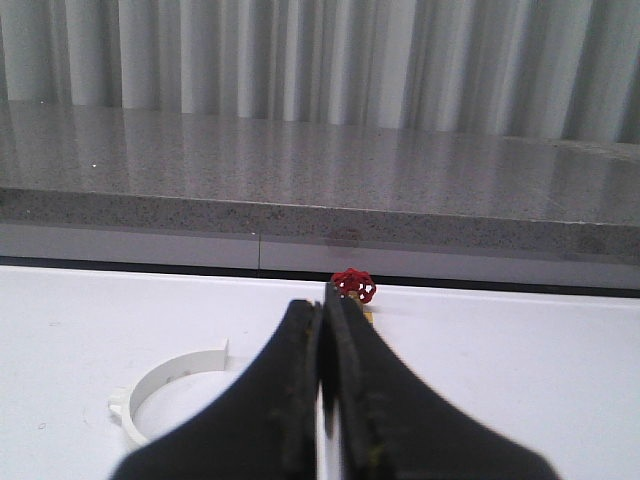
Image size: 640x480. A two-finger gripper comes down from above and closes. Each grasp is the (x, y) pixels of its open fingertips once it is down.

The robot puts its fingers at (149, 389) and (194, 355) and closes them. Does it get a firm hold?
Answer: No

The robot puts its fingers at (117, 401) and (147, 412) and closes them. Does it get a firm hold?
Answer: Yes

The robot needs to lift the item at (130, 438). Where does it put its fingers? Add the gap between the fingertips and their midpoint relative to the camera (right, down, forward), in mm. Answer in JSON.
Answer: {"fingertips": [[142, 369], [184, 383]], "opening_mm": 42, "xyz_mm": [-131, 131, 409]}

